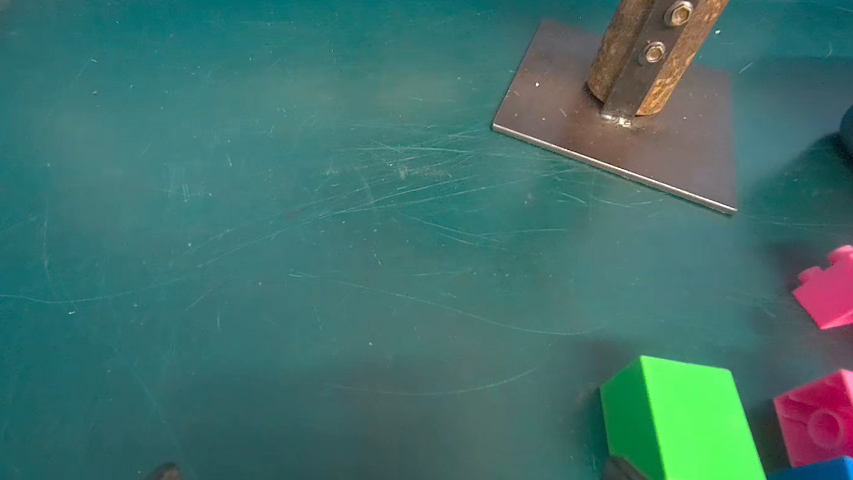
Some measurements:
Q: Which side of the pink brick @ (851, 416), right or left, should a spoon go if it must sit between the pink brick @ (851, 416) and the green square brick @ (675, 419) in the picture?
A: left
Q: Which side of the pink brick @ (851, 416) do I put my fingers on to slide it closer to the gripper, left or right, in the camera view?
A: right
